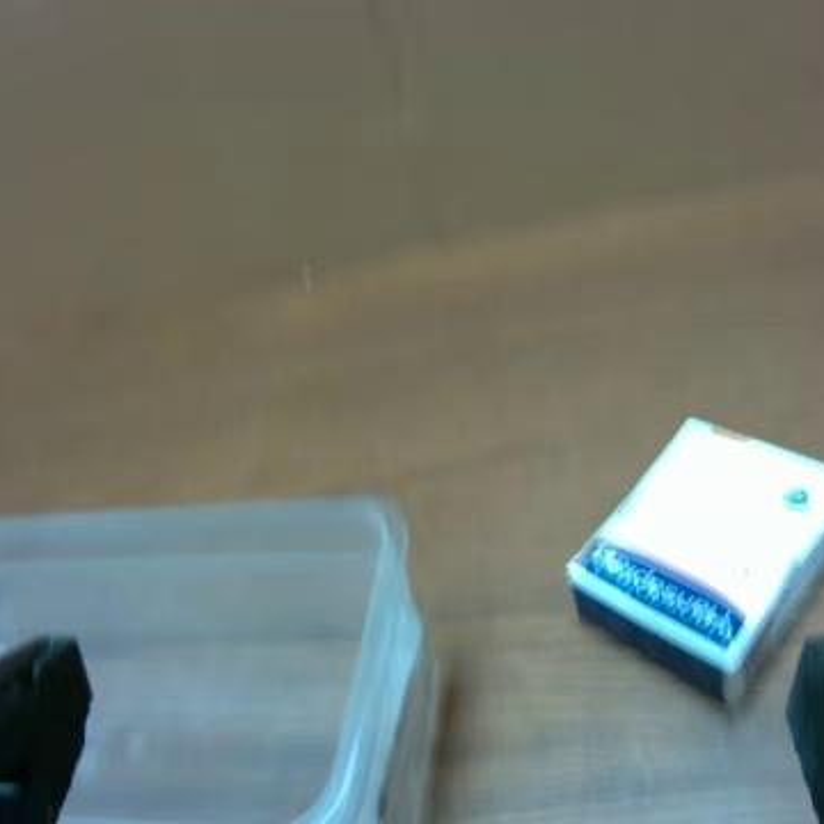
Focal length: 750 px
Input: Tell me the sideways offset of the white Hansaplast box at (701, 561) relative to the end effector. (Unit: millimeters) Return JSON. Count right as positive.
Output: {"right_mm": 114}
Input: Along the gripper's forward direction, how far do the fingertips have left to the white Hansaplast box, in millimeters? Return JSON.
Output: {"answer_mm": 187}
